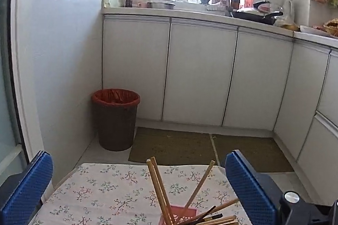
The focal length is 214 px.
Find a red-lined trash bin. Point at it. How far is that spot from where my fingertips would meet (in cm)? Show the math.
Where the fingertips would meet: at (140, 150), depth ≈ 13.1 cm
Red-lined trash bin: at (115, 118), depth ≈ 109.2 cm
Ahead = object depth − fingertip depth = 109.2 − 13.1 = 96.1 cm
Right of the fingertips ≈ -12.9 cm
Down from the fingertips ≈ 8.8 cm
Distance = √(ahead² + right² + down²) = √(96.1² + (-12.9)² + 8.8²) = 97.4 cm
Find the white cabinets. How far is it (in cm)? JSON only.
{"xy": [203, 76], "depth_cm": 123.1}
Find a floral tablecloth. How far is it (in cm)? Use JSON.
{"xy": [85, 217], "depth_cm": 45.8}
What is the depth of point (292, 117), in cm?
104.2
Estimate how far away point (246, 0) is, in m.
1.51
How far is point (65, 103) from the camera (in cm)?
87.5
